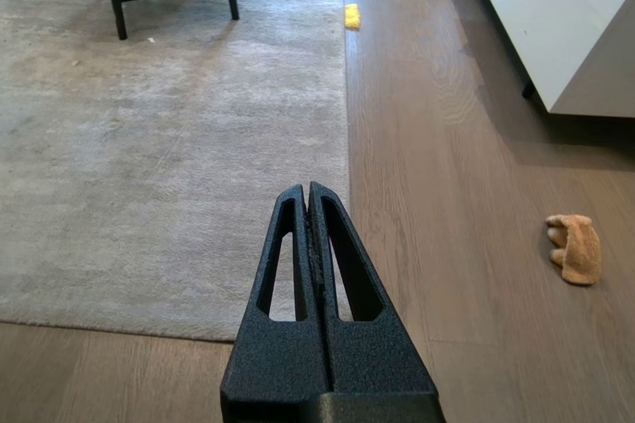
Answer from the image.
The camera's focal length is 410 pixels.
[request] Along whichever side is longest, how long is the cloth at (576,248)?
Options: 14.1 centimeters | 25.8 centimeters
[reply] 14.1 centimeters
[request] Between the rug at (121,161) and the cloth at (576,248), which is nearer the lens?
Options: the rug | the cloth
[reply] the cloth
